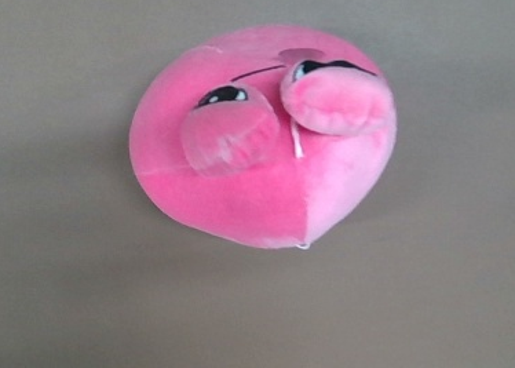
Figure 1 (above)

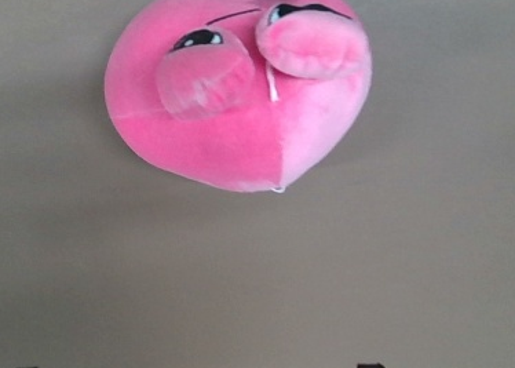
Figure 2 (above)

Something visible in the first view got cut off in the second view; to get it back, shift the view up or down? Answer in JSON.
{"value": "up"}
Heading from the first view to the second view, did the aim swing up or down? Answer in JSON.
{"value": "down"}
